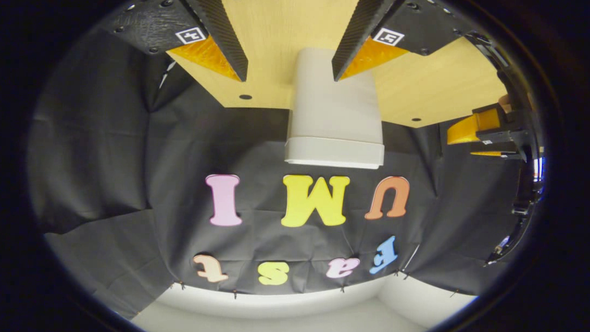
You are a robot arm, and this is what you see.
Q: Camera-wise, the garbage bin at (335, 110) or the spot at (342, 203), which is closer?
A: The garbage bin at (335, 110) is the nearer one.
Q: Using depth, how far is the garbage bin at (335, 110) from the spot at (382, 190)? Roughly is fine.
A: Looks like 796 mm.
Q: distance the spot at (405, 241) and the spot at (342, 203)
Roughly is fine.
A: The distance is about 667 mm.
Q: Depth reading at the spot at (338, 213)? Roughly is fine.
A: Roughly 892 mm.
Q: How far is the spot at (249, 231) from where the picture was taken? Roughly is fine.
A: Estimated at 830 mm.
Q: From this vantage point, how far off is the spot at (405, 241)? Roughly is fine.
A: Somewhere near 948 mm.
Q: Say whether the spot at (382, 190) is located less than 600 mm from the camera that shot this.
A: No.
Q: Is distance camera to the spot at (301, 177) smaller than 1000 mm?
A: Yes.
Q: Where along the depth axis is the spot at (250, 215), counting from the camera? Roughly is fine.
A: Roughly 820 mm from the viewpoint.
